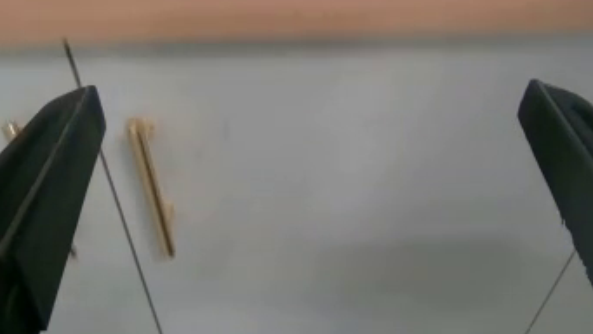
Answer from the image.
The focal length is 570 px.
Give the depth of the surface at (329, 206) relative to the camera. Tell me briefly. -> The distance between the lens and the surface at (329, 206) is 47.4 cm.
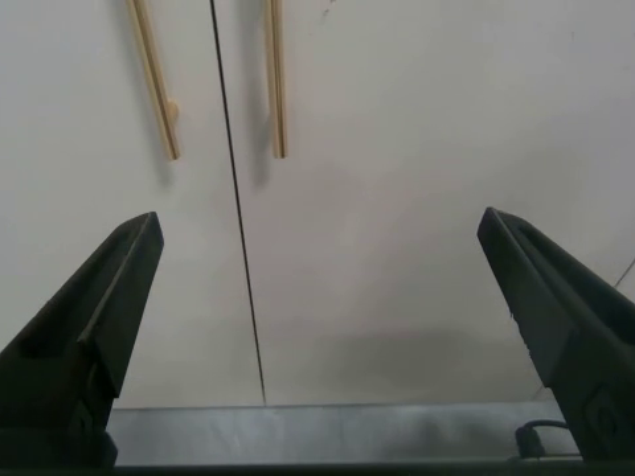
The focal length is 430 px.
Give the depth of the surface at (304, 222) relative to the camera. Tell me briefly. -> The distance between the lens and the surface at (304, 222) is 38.0 cm.
